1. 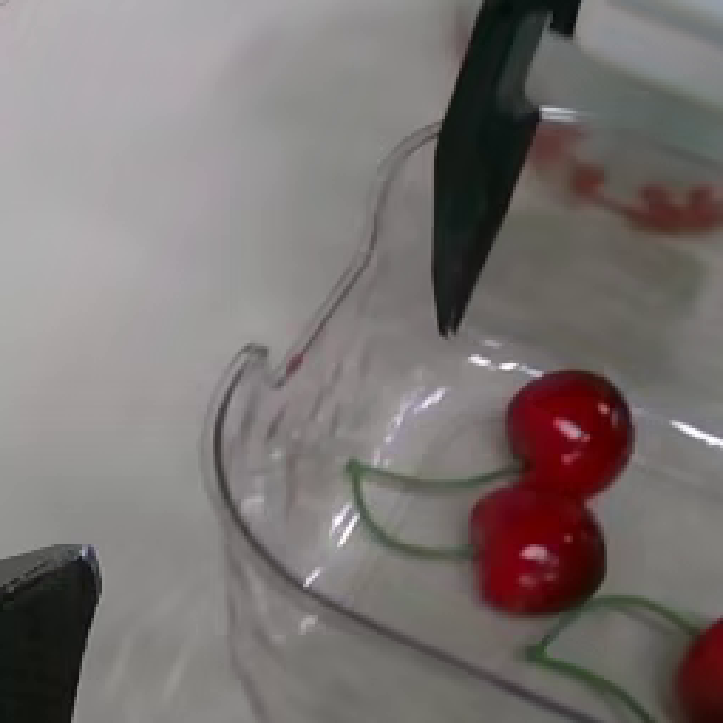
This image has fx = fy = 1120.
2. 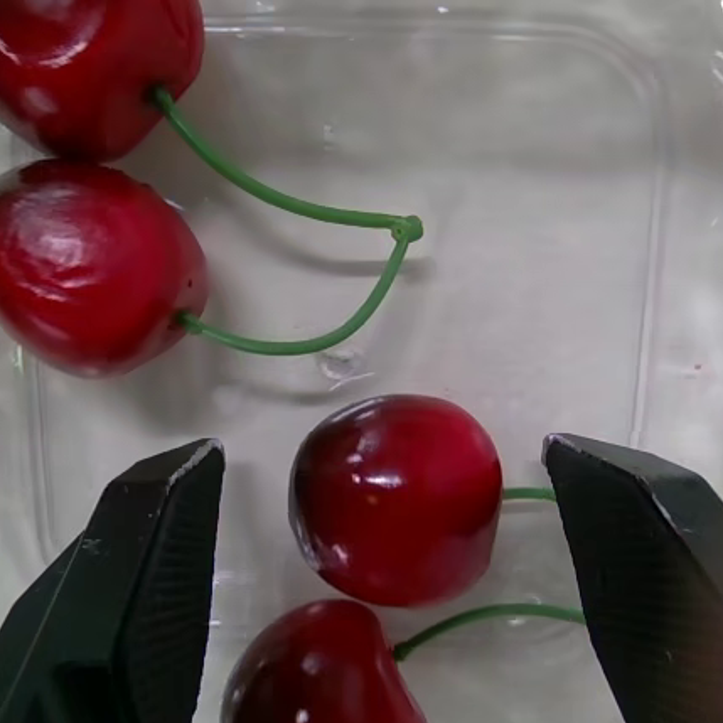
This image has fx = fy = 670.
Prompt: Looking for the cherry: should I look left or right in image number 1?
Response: right

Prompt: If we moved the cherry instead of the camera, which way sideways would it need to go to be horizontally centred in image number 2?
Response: right

